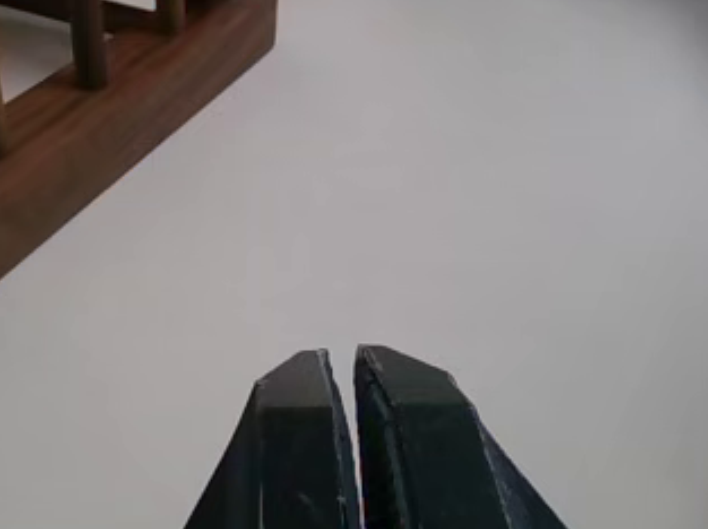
Q1. Of the two, the spot at pixel (399, 516) and the spot at pixel (580, 197), which is closest to the camera?
A1. spot at pixel (399, 516)

Q2. Check whether the distance from the camera to the spot at pixel (582, 1) is below 7.9 in. Reply YES or NO.
A2. NO

Q3. Could you tell me how far apart the spot at pixel (238, 186) and the spot at pixel (315, 222) really are, in inches? Just the number.
A3. 1.0

